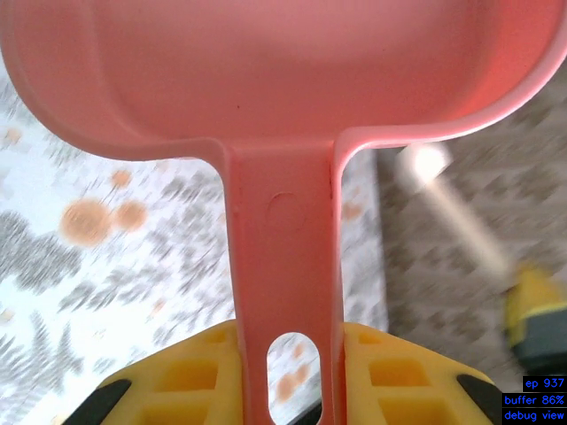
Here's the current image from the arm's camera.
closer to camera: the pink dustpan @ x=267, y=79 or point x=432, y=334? The pink dustpan @ x=267, y=79.
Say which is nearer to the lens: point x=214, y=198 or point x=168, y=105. Point x=168, y=105.
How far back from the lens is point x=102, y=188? 0.325 meters.
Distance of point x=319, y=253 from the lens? 0.074 meters.
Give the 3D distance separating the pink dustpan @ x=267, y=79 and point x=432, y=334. 0.797 meters.
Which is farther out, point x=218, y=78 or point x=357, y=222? Point x=357, y=222.
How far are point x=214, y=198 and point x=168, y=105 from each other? 0.326 meters.
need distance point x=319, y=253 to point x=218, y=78 0.064 meters.
